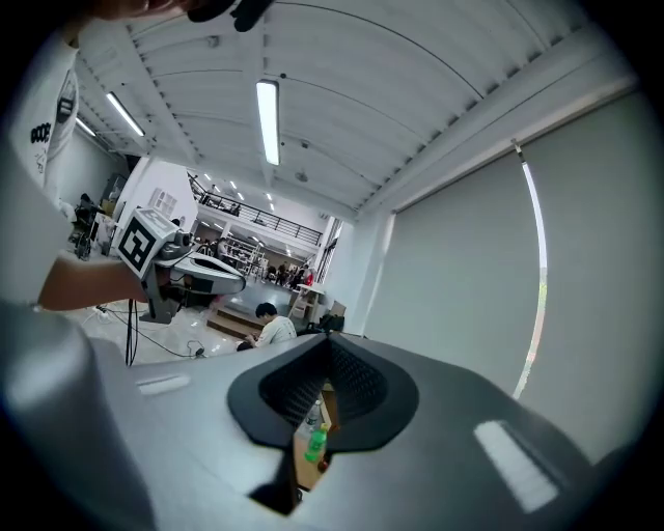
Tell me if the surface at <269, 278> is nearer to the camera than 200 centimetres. No
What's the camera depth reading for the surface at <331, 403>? It's roughly 129 centimetres from the lens.
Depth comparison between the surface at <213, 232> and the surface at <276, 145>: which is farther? The surface at <213, 232> is more distant.
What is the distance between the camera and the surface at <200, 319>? That's 202 centimetres.
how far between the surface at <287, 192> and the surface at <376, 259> That's roughly 220 centimetres.
